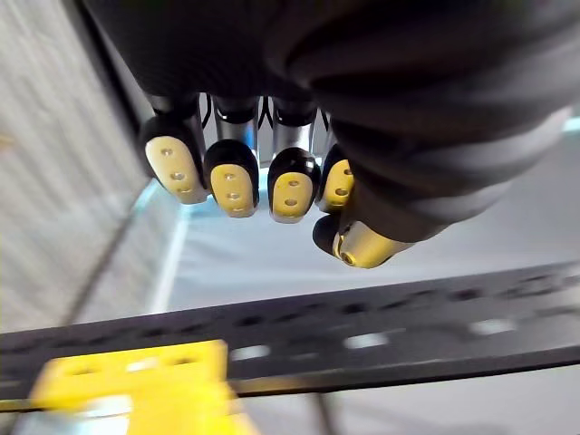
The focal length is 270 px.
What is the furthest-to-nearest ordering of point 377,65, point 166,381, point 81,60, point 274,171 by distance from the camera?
point 81,60 → point 166,381 → point 274,171 → point 377,65

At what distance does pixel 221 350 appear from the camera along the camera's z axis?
0.164 meters

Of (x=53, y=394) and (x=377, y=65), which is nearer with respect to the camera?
(x=377, y=65)

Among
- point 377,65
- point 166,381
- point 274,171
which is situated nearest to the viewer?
point 377,65

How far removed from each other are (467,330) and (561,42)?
11.5 centimetres

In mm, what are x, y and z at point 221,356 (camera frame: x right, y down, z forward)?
(-43, 76, 160)

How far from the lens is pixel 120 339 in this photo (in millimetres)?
212

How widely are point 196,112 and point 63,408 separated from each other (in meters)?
0.181

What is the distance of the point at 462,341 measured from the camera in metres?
0.116

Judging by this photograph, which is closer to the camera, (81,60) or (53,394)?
(53,394)

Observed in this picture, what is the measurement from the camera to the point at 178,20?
5.2cm

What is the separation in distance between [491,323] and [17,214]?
0.836m

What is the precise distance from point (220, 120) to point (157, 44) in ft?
0.199

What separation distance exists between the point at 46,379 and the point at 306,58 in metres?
0.238

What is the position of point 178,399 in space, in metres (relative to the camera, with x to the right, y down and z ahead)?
(-0.059, 0.088, 0.140)

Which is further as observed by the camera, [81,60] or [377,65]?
[81,60]

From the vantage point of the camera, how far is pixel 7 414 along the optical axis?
7.33 inches

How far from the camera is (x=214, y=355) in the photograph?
0.529ft

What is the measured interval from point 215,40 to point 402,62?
0.038m

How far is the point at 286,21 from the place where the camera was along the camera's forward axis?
48 millimetres

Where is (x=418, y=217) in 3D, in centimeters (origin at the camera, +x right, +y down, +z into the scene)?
(3.3, -0.2, 7.3)

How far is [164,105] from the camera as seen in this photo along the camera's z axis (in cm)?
8.6

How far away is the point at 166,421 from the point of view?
12.5 centimetres
